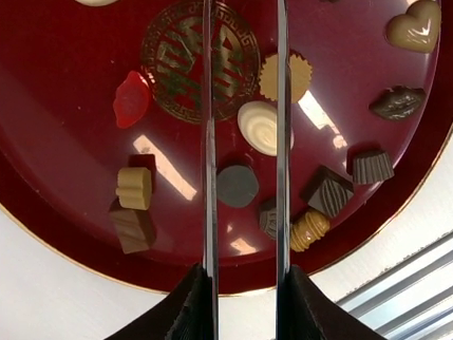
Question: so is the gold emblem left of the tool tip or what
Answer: yes

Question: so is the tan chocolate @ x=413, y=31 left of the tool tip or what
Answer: no

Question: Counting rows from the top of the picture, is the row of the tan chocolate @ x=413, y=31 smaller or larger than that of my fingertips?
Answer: smaller

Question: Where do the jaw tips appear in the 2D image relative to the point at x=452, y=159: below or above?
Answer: below

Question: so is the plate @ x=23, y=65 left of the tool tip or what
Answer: yes

